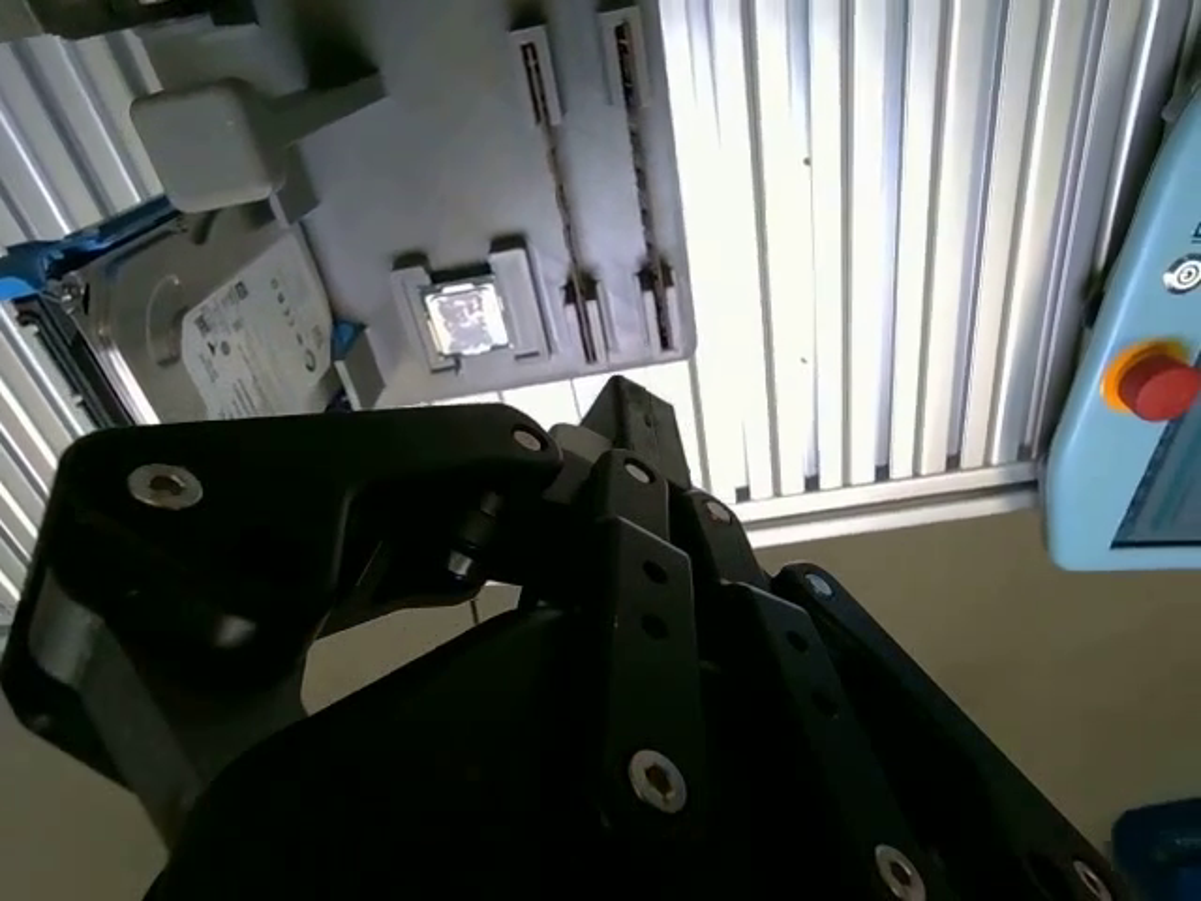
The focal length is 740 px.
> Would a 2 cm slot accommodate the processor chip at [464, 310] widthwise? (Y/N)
N
